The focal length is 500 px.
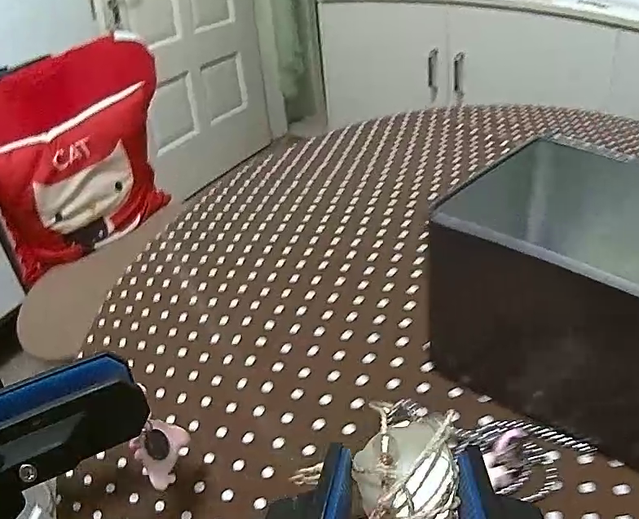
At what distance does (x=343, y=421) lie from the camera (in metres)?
0.172

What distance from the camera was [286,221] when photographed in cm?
30.1

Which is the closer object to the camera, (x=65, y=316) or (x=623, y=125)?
(x=623, y=125)

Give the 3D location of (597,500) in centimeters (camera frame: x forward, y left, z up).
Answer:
(12.8, -8.7, -7.5)

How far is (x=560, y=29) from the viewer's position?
839 millimetres

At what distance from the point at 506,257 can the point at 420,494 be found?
0.231 feet

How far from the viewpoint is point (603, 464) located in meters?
0.138

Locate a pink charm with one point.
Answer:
(500, 475)

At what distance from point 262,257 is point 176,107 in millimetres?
1816

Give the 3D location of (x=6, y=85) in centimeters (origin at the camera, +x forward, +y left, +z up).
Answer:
(78.5, 60.4, 34.7)

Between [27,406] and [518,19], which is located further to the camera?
[518,19]

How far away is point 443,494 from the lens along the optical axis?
0.338ft

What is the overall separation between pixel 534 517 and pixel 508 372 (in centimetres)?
8.0

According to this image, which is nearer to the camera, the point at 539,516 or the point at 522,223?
the point at 539,516

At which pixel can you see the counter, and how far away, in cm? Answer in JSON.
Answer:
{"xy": [257, 326], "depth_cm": 22.3}

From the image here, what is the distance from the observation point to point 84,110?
0.883 metres

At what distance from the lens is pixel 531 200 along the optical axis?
213mm

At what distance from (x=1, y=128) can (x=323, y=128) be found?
5.953 ft

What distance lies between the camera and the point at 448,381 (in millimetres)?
181
